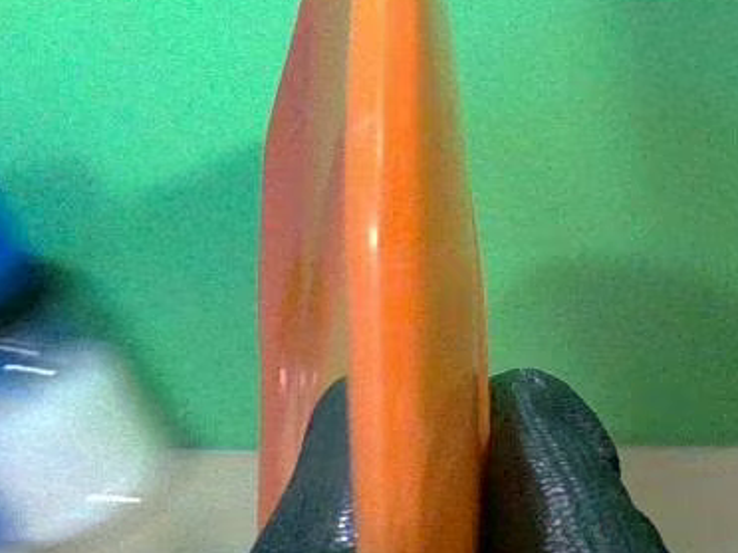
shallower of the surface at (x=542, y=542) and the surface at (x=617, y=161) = the surface at (x=542, y=542)
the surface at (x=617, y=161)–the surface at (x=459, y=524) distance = 238 mm
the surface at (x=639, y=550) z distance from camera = 62 mm
